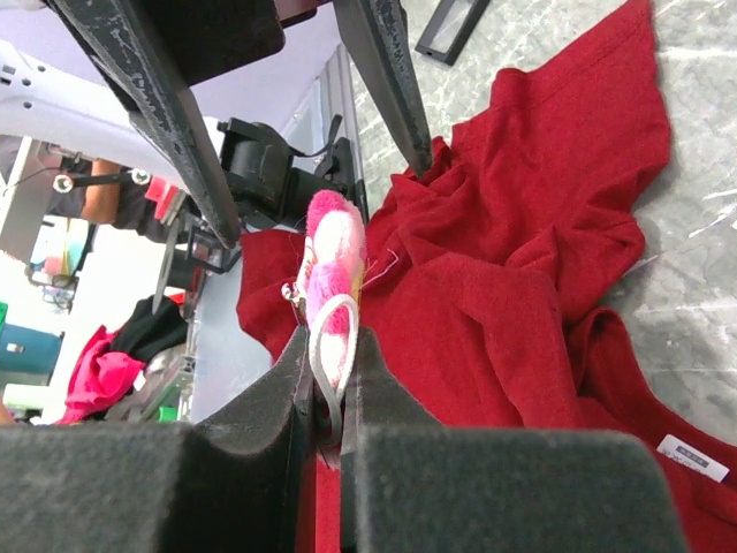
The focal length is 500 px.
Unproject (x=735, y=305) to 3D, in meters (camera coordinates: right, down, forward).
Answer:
(0.159, 0.013, 0.218)

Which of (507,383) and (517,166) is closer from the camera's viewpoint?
(507,383)

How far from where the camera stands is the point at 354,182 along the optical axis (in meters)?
0.547

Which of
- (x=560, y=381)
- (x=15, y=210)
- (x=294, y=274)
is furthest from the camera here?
(x=15, y=210)

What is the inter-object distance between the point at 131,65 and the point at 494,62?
13.80 inches

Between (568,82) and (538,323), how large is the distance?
0.191 metres

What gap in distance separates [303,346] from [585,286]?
7.51 inches

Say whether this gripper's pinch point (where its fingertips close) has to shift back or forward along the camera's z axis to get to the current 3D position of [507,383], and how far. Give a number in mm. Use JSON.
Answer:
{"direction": "forward", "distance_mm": 103}

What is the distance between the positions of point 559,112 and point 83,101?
0.368m

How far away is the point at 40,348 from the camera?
2.360 meters

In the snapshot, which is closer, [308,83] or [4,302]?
[308,83]

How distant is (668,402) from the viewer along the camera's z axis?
22.9 centimetres

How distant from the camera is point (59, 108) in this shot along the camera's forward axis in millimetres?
391

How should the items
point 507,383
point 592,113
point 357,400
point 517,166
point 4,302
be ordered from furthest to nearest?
point 4,302 > point 517,166 > point 592,113 > point 507,383 > point 357,400

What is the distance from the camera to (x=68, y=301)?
2.885 m

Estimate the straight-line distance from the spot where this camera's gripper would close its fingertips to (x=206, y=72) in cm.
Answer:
10.4

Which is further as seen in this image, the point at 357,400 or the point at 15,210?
the point at 15,210

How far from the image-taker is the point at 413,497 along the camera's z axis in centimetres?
3.0

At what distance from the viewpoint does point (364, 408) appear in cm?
8.4

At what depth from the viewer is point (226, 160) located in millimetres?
461

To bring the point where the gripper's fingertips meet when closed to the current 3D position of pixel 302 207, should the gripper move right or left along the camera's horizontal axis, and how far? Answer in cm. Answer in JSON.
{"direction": "left", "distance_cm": 5.9}

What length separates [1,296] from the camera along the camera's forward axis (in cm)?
260.3

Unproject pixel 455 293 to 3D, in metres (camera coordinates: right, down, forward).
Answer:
(0.046, 0.009, 0.269)

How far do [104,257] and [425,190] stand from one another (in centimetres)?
275.0

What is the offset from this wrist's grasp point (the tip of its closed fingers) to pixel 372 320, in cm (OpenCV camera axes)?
(1.2, 2.0, 28.6)

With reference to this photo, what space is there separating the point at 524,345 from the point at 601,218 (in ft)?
0.287

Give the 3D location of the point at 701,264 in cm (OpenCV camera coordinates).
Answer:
(15.5, -0.6, 23.3)
